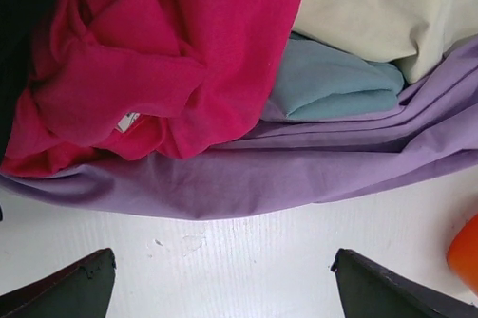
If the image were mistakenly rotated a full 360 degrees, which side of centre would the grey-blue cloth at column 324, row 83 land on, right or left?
right

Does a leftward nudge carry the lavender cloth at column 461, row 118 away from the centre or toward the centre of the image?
toward the centre

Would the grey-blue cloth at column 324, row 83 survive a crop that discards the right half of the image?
no

